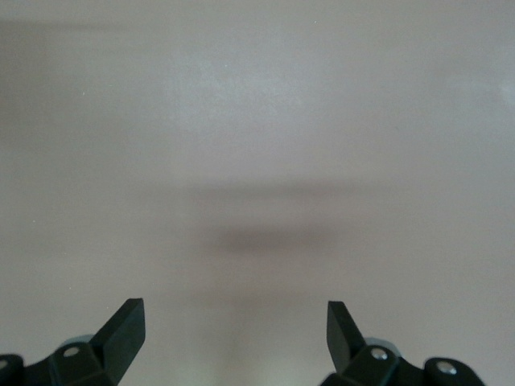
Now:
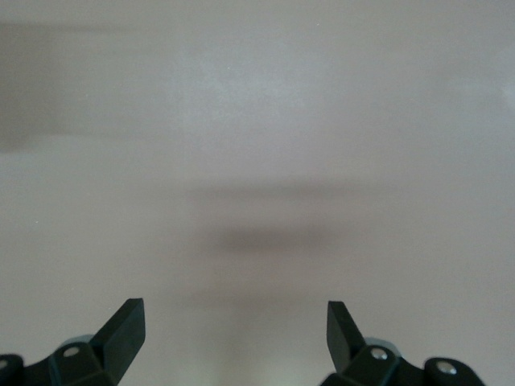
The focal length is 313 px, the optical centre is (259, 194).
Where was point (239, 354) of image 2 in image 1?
[238, 354]
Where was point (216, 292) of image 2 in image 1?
[214, 291]
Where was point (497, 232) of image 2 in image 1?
[498, 230]
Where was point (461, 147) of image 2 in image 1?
[461, 144]
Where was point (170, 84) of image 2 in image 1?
[168, 83]
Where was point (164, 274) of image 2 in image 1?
[162, 274]
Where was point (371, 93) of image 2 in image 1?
[369, 90]
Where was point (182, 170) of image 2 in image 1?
[179, 169]
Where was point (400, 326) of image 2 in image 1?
[400, 326]
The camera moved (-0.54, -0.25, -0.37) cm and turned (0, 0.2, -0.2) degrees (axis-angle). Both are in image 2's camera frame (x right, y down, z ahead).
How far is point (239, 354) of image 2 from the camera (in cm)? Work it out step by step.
Same point in image 1: (238, 354)
Lens distortion: small
With the camera's turn undone = (238, 354) rotated by (0, -0.2, 0.2) degrees = (236, 354)
Parallax in x = 236 − 239 = -3 px, too small to triangulate
Depth by eye ≈ 61.0 cm
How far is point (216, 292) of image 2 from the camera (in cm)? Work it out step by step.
Same point in image 1: (214, 291)
Lens distortion: small
With the camera's turn undone = (214, 291) rotated by (0, -0.2, 0.2) degrees = (213, 291)
Parallax in x = 213 − 216 = -3 px, too small to triangulate
Depth by eye ≈ 58.5 cm
